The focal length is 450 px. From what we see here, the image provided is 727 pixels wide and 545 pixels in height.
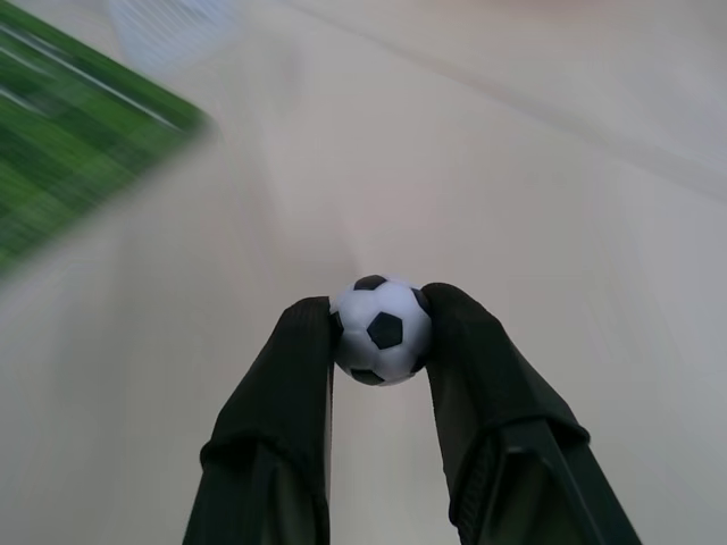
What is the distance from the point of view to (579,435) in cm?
6.1

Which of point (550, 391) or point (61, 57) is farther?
point (61, 57)

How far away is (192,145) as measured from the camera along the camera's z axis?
0.640 ft

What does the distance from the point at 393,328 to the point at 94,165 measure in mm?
163

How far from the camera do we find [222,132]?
0.200 meters

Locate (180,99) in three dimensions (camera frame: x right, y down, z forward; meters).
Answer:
(-0.083, -0.081, 0.208)

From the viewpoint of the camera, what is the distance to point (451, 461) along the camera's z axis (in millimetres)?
71

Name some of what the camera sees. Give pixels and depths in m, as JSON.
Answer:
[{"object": "soccer ball", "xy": [381, 329], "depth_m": 0.084}]

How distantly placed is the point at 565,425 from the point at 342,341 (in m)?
0.041

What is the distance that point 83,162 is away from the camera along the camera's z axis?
18.5 centimetres

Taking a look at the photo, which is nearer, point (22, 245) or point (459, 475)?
point (459, 475)

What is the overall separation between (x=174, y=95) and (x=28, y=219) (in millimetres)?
84

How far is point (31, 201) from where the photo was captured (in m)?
0.174

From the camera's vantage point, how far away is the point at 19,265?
0.160 m

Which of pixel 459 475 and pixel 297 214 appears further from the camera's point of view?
pixel 297 214

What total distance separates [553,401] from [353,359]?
1.45 inches

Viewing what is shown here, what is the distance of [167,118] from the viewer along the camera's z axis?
0.202 meters

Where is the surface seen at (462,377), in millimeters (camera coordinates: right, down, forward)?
(16, 16, 67)
